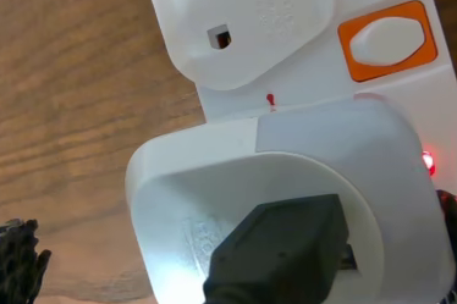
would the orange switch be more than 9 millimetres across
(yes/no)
yes
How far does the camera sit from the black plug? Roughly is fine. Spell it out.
fifty-five millimetres
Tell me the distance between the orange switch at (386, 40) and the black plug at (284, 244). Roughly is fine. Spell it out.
sixty-three millimetres
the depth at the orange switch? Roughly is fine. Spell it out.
ninety-six millimetres
